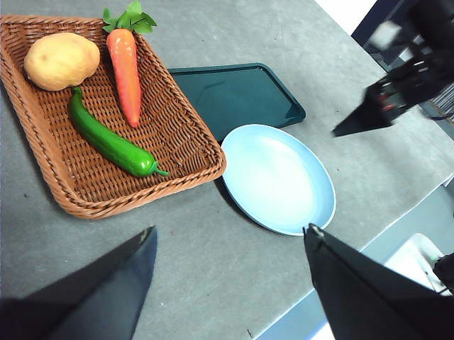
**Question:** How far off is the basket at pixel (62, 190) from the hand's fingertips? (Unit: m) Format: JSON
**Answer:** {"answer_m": 0.221}

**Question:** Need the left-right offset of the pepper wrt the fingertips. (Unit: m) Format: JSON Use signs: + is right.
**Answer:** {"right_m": -0.140}

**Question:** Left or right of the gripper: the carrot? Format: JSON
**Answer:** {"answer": "left"}

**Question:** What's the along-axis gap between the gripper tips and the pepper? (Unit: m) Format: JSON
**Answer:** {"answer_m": 0.244}

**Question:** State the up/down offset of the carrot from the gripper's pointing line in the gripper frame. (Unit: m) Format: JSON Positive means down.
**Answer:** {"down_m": -0.050}

